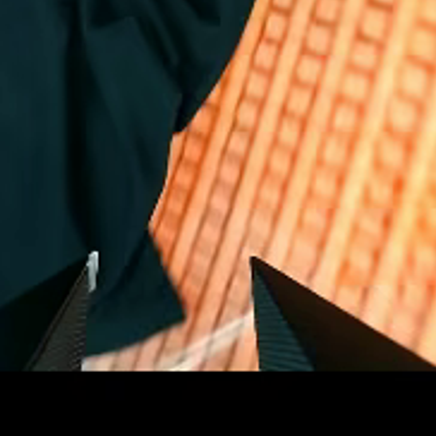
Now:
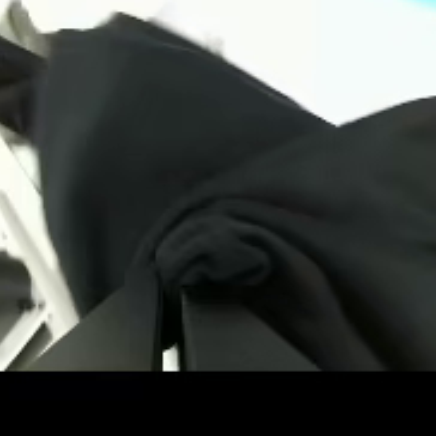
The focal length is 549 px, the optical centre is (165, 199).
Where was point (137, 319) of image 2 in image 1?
on the gripper
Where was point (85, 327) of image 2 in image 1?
on the gripper
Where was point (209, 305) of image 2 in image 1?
on the gripper
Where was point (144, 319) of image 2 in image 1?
on the gripper
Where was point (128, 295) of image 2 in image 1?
on the gripper
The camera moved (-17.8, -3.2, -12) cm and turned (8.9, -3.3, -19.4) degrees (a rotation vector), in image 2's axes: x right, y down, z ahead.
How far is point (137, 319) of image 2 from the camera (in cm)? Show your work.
Match in image 1: it moves with the camera, so can't triangulate
Depth ≈ 14.3 cm
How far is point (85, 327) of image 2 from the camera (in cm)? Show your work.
Match in image 1: it moves with the camera, so can't triangulate
Depth ≈ 13.7 cm
